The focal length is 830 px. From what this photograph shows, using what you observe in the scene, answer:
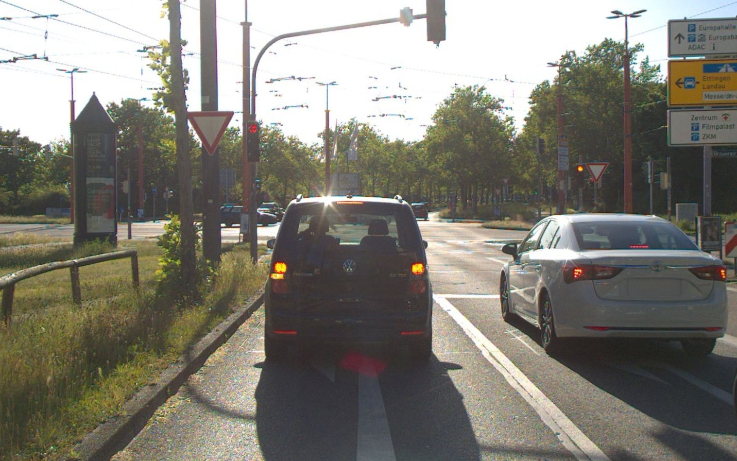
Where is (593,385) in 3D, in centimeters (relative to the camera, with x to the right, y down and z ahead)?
(198, 130, 740)

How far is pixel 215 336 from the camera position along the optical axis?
9.15 metres

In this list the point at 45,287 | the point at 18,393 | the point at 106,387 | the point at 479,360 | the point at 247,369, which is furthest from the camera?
the point at 45,287

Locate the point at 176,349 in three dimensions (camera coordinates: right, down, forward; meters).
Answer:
(-1.85, 1.09, 8.05)

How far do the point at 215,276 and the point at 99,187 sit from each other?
1823 centimetres

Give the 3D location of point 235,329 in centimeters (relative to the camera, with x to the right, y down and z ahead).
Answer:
(-162, 115, 1011)

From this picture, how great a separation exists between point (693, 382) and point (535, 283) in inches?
103

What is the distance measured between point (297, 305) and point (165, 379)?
159 cm

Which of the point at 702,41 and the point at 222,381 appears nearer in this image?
the point at 222,381

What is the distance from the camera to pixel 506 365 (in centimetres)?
813

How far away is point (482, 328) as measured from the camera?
1070 centimetres

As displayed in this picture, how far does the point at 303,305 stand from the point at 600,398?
111 inches

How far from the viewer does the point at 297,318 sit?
7.98 m

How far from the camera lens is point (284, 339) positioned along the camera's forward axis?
8218mm

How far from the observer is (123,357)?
7400mm

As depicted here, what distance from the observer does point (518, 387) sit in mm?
7289

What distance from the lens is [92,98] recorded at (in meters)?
30.0

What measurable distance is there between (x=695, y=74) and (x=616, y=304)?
53.5 ft

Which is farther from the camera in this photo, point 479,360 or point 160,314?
point 160,314

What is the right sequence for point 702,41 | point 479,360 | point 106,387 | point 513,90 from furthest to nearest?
point 513,90, point 702,41, point 479,360, point 106,387

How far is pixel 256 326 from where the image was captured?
427 inches

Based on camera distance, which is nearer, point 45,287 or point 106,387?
point 106,387

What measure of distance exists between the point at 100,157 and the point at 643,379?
25.5 metres
